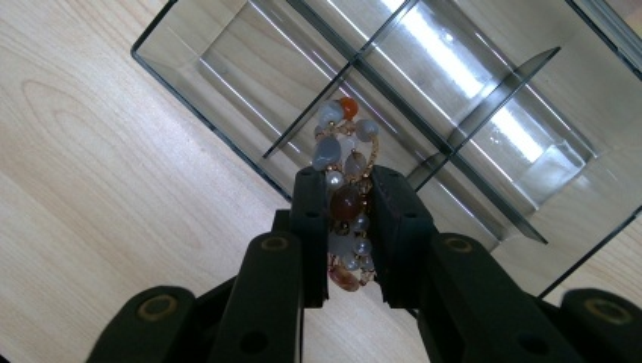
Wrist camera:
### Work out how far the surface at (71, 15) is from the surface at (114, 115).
It's about 0.052 m.

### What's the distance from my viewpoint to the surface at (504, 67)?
0.158 m from the camera.

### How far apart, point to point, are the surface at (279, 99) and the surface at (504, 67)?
About 0.111 m, straight-line.

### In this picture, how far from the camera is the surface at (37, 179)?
The camera is 0.177 m from the surface at (37, 179).

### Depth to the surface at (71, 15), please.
Somewhere near 0.164 m.

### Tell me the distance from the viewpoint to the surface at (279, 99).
About 0.165 m from the camera.

